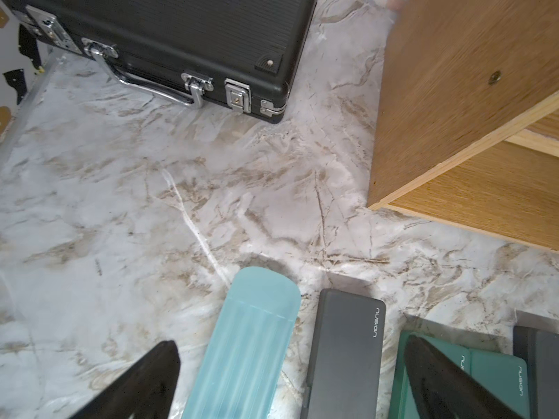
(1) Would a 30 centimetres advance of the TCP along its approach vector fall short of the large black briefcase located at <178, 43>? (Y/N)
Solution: N.
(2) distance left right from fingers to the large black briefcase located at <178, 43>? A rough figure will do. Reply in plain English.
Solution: To be in line with the large black briefcase located at <178, 43>, the fingertips should slide 4 inches to the left.
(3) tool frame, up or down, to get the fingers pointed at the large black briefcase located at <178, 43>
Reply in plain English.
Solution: In the tool frame, pointing straight at the large black briefcase located at <178, 43> requires the gripper to move up.
